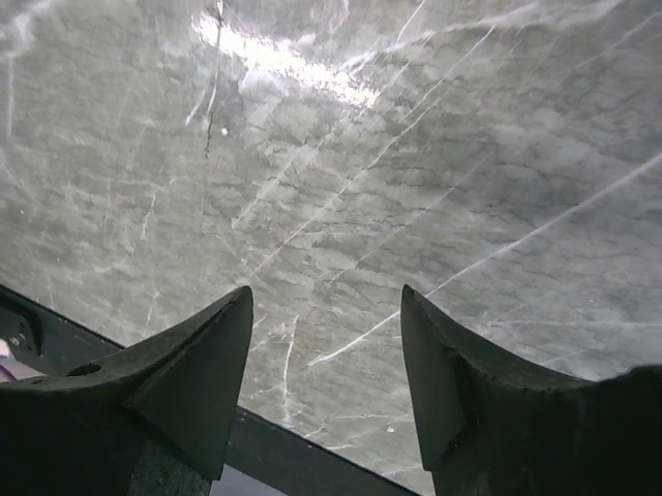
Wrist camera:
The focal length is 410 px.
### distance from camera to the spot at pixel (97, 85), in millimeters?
218 millimeters

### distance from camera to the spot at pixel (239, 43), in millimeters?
180 millimeters

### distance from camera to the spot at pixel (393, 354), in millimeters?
263 millimeters

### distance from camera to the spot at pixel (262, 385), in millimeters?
334 millimeters

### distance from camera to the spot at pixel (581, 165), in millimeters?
164 millimeters

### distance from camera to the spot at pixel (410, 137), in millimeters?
180 millimeters

